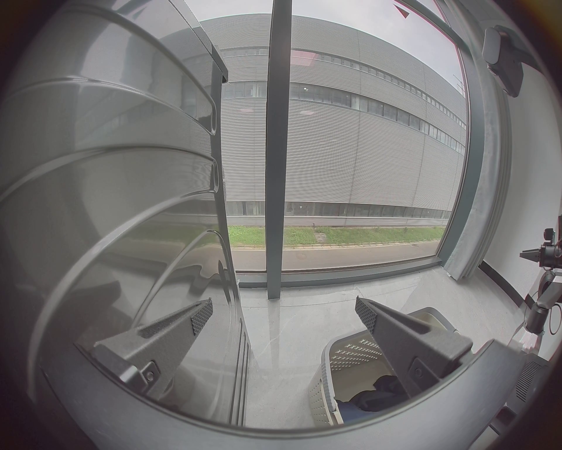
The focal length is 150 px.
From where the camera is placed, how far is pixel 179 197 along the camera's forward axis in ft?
0.41

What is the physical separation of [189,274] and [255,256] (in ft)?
2.19

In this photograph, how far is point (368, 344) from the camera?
30.9 centimetres

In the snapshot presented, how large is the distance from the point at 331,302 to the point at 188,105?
35.01 inches

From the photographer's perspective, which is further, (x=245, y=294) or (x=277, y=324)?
(x=245, y=294)

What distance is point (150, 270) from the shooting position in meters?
0.09

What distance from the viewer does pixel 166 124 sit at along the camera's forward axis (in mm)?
90

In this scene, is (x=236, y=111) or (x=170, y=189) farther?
(x=236, y=111)

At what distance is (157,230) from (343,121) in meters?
0.76

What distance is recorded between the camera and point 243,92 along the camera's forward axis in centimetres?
46.4

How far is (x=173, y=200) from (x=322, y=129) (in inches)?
26.27

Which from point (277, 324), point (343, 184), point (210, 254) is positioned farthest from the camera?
point (343, 184)

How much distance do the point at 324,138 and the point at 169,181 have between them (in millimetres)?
663

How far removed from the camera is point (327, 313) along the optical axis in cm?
67.1

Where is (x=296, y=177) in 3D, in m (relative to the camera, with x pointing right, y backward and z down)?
(0.073, -0.665, -0.210)

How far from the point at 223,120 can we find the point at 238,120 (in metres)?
0.07

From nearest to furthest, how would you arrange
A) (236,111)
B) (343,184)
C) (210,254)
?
(210,254)
(236,111)
(343,184)

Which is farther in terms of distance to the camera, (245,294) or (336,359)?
(245,294)

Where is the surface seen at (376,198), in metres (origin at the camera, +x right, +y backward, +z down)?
(0.517, -0.733, -0.141)

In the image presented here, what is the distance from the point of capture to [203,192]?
0.18 m

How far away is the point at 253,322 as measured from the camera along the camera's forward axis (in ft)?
2.03

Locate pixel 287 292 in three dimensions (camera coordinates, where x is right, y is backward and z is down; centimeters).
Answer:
(3.6, -79.7, 37.2)

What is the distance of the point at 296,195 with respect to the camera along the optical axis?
0.70 m
